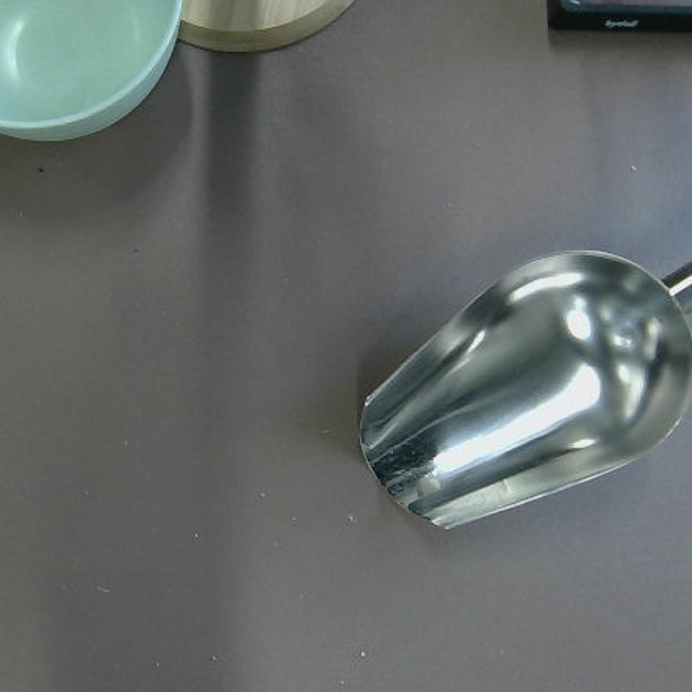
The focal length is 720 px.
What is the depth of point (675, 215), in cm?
36.0
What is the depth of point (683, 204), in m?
0.360
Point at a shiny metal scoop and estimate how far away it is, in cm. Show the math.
Pixel: (561, 374)
Edges: (528, 265), (606, 469)
Size in pixels = sqrt((606 - 528)^2 + (469 - 265)^2) = 218 px
Real size ≈ 9.7 cm
Depth = focal length * real size / size in pixels = 720 * 9.7 / 218 = 32.0 cm
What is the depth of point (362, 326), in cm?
35.8
